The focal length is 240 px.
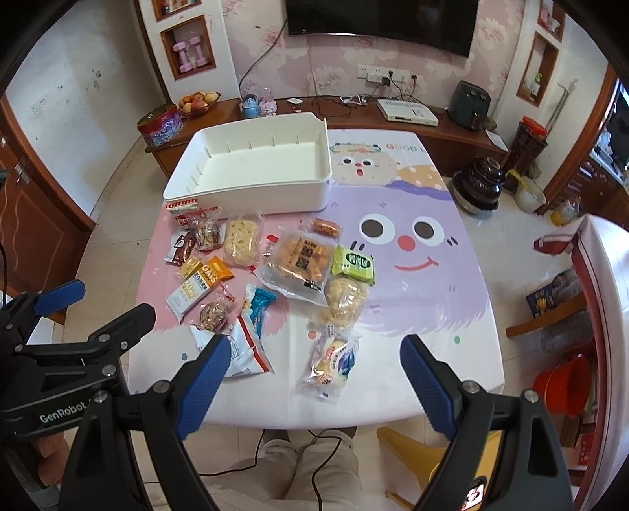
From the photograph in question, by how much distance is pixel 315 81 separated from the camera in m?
1.143

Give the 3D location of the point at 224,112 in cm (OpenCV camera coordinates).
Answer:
(-48.9, -85.1, 101.9)

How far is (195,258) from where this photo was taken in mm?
386

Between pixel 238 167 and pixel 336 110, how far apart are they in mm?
968

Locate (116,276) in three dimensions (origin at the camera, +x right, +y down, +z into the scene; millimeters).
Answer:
(-1267, 34, 1142)

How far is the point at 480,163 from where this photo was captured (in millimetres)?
1025

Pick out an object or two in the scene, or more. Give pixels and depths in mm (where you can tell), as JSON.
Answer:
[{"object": "large clear biscuit pack", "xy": [299, 265]}, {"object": "red tin", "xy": [159, 126], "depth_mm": 834}, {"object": "table", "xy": [433, 315], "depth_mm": 336}, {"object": "wooden sideboard", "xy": [452, 130], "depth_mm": 1075}, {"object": "dark pot", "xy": [478, 185], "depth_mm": 1078}, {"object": "clear bun packet", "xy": [332, 362]}]

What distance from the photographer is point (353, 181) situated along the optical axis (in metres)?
0.463

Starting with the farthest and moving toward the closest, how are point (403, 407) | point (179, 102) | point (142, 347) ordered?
1. point (179, 102)
2. point (142, 347)
3. point (403, 407)

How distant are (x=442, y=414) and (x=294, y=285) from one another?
0.839ft

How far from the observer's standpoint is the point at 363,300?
1.080 feet

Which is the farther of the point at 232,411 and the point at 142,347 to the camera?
the point at 142,347

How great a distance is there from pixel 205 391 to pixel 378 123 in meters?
1.347

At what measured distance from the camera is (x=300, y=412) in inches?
11.30

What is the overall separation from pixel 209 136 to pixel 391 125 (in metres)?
0.990

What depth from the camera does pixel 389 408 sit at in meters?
0.282

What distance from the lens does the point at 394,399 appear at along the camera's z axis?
0.286m

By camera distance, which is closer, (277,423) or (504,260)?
(277,423)
